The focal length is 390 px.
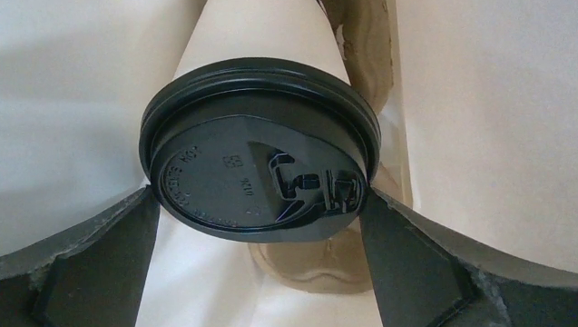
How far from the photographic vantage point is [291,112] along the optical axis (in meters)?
0.123

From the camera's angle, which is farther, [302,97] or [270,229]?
[270,229]

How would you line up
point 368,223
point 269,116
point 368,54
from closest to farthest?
point 269,116 < point 368,223 < point 368,54

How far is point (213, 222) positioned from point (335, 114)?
6.0 centimetres

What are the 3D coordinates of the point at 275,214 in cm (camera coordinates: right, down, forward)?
(-0.5, 1.9, 14.3)

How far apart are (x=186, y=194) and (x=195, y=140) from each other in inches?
0.92

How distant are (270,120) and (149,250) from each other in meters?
0.064

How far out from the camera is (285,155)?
0.414 ft

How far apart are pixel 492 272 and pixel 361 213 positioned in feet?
0.260

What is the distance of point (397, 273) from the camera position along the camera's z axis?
111 millimetres

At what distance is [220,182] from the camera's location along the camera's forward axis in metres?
0.132

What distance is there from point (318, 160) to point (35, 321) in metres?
0.086

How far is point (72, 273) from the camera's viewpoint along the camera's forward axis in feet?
0.263

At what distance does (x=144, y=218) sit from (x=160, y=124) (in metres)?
0.032

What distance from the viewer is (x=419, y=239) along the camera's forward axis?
0.098 meters

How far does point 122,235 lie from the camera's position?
108 mm

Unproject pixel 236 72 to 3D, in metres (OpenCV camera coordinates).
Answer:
(-0.017, -0.029, 0.121)

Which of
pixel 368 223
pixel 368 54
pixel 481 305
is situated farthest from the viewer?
pixel 368 54

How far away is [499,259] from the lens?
85mm

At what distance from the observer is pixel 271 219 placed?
5.67 inches

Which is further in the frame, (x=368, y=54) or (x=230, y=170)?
(x=368, y=54)

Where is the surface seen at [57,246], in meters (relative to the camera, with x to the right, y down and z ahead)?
(-0.053, 0.019, 0.086)
